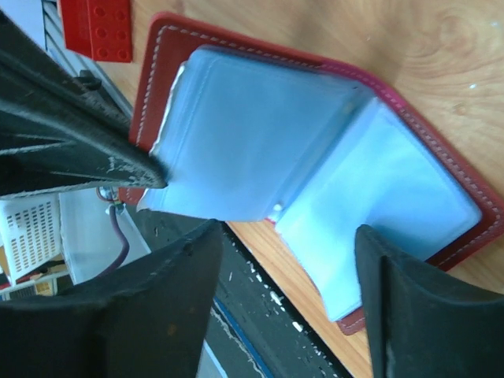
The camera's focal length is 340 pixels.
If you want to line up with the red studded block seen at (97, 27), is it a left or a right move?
Left
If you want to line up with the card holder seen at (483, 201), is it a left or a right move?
Right
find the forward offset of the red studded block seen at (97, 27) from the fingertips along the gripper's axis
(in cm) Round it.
20 cm
